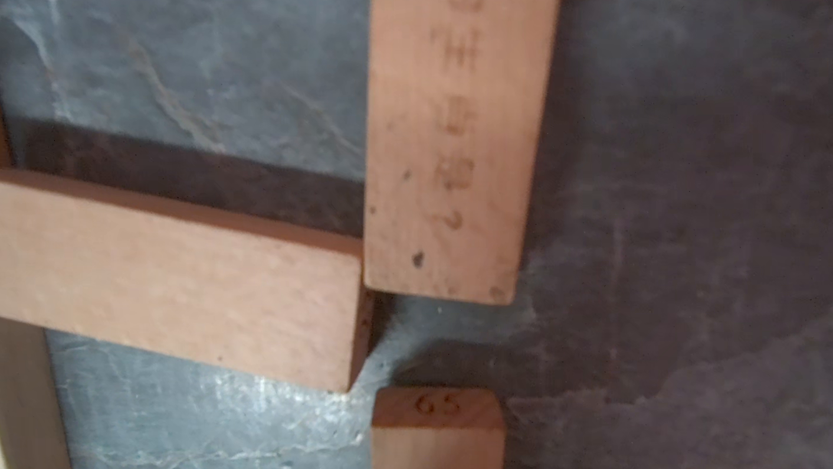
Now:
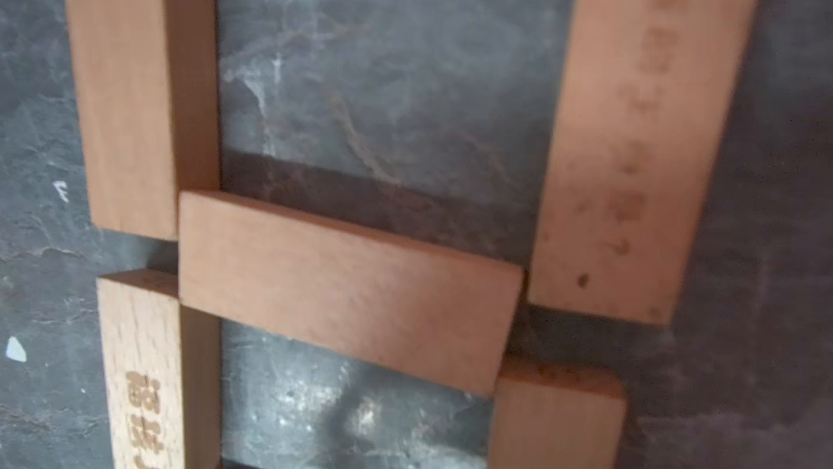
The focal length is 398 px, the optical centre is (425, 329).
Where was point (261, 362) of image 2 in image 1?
[99, 365]
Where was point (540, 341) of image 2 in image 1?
[402, 325]
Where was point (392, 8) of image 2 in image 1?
out of view
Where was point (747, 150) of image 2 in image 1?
[593, 106]
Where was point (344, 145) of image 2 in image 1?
[152, 104]
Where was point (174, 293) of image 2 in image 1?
out of view
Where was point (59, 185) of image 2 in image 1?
out of view
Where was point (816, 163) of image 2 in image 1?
[662, 121]
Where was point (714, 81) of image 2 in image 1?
[533, 22]
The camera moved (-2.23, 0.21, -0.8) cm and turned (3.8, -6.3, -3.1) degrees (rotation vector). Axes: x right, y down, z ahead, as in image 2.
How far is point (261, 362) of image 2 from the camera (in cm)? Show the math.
Match in image 1: (99, 365)
Lens distortion: small
With the camera's turn undone = (99, 365) rotated by (-3.8, 6.3, 3.1) degrees = (163, 373)
Disparity in x = 163 − 261 = -98 px
Pixels from centre = 163 − 425 = -262 px
Depth = (focal length × move right − pixels from centre × move ahead) ÷ disparity = (398 × (-2.23) − (-262) × (-0.8)) ÷ (-98) = (-887.54 − 209.6) ÷ (-98) = -1097.14 ÷ (-98) = 11.2 cm
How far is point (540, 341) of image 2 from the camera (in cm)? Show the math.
Match in image 1: (402, 325)
Lens distortion: small
With the camera's turn undone = (402, 325) rotated by (-3.8, 6.3, 3.1) degrees = (445, 351)
Disparity in x = 445 − 540 = -95 px
Pixels from centre = 445 − 425 = 20 px
Depth = (focal length × move right − pixels from centre × move ahead) ÷ disparity = (398 × (-2.23) − 20 × (-0.8)) ÷ (-95) = (-887.54 − (-16)) ÷ (-95) = -871.54 ÷ (-95) = 9.2 cm
